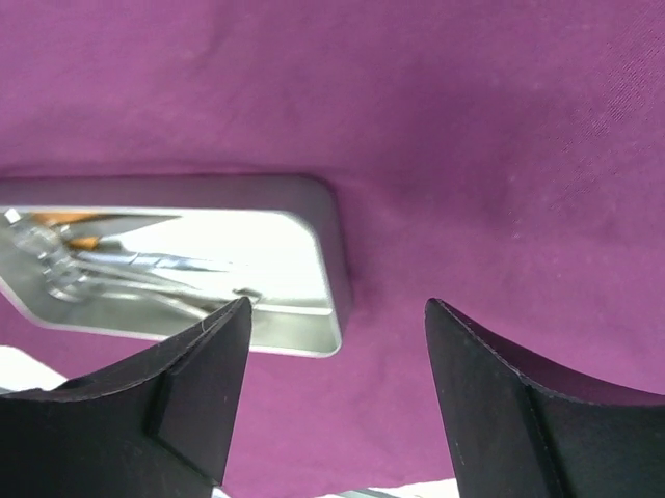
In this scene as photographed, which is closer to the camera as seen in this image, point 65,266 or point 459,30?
point 459,30

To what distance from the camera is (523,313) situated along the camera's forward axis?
7.70 inches

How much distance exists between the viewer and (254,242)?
20.5 centimetres

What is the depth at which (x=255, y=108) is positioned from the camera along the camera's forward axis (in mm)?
159

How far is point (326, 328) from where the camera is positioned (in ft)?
0.710

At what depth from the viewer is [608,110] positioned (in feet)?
0.430

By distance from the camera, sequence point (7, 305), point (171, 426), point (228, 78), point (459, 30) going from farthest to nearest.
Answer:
1. point (7, 305)
2. point (228, 78)
3. point (459, 30)
4. point (171, 426)

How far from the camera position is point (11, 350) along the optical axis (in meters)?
0.368

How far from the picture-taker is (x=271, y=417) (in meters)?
0.326

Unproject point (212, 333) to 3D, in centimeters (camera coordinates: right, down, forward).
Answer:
(-3.3, 2.0, 10.3)

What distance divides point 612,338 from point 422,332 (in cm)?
9.0

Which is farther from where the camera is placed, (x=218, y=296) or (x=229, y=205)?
(x=218, y=296)

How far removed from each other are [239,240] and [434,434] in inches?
7.66

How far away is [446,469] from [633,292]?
0.211 meters

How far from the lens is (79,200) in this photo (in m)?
0.190

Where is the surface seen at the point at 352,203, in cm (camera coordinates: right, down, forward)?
(0.5, -2.2, 17.8)

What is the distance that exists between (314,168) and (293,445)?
0.270 meters

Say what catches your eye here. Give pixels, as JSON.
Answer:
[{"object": "orange strip", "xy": [75, 217]}]
